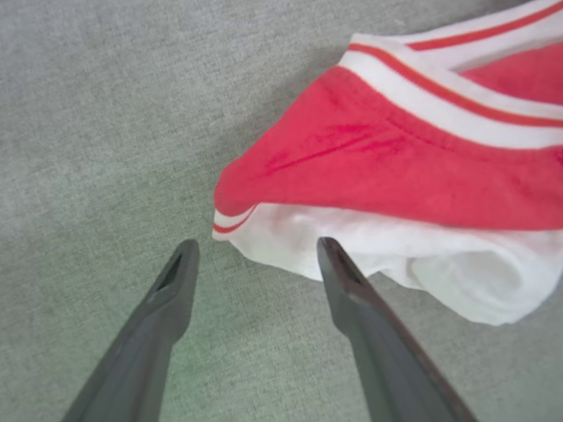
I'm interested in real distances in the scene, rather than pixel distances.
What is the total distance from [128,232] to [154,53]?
0.097m

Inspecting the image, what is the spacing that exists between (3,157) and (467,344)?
0.267m

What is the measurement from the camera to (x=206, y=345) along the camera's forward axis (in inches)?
5.85

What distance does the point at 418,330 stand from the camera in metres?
0.163

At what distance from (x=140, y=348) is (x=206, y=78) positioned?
138 mm

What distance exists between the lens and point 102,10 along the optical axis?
15.5cm

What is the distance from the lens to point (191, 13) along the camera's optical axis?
15.9cm

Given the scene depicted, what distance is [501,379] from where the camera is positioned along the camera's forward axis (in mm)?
172

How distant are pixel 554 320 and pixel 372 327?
17.5 centimetres

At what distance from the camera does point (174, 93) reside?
0.154 metres

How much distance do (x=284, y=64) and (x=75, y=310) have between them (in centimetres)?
16.7

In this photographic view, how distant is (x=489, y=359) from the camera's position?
0.559 ft

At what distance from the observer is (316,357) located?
0.156 metres

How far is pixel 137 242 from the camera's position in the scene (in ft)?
0.480

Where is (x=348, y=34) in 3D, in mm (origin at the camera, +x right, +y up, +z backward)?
(37, 99, -166)

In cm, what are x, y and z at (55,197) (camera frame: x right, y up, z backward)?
(-11.5, 0.7, -14.4)

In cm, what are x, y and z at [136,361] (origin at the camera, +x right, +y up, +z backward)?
(-3.0, -3.1, -6.1)

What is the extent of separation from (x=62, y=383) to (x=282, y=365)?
0.359ft
